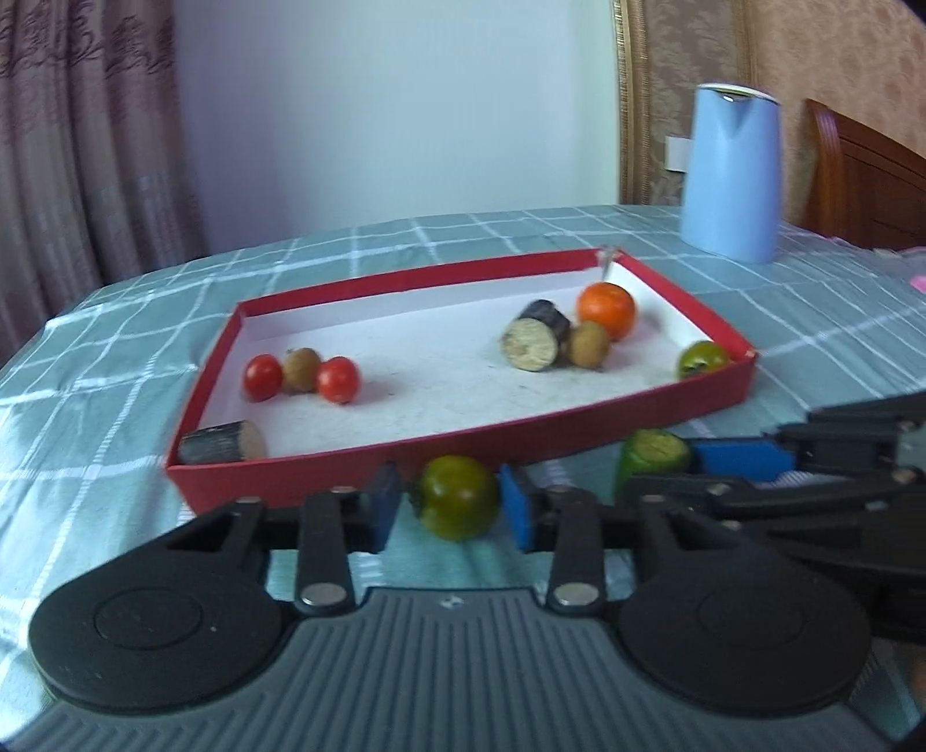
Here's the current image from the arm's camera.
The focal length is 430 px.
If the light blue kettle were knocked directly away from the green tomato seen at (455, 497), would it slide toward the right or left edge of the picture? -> Right
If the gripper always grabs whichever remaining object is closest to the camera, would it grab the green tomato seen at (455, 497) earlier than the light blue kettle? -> Yes
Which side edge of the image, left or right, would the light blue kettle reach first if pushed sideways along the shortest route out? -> Right
